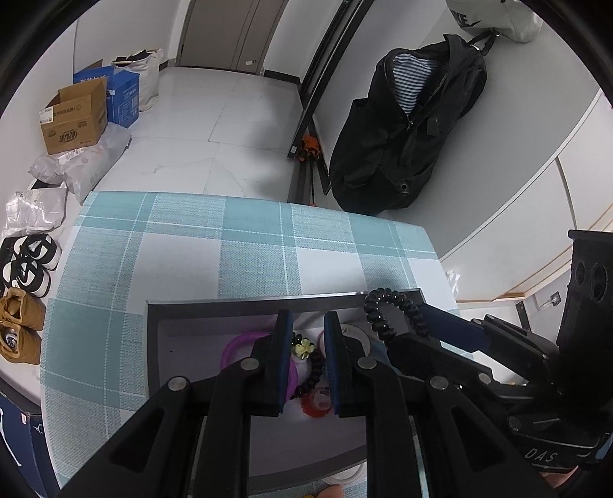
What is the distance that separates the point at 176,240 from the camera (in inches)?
7.17

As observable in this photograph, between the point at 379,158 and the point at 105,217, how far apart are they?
448 millimetres

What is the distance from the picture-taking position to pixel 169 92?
107.4cm

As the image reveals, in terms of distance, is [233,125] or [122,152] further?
[233,125]

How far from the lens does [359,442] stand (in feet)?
0.462

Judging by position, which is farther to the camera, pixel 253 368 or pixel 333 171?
pixel 333 171

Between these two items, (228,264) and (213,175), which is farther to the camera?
(213,175)

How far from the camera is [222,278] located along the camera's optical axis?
0.182 meters

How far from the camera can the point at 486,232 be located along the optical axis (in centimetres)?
35.0

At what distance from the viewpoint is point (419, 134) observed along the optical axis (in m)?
0.347

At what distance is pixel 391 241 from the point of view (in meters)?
0.283

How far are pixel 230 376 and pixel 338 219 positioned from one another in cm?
22.6

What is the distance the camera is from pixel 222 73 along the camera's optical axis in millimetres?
1495

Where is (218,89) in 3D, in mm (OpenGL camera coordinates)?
(-620, 1224, -1269)

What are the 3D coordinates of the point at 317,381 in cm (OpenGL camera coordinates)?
(0.9, -8.7, -15.6)

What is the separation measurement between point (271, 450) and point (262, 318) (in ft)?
0.313

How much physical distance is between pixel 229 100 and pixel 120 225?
4.843 ft
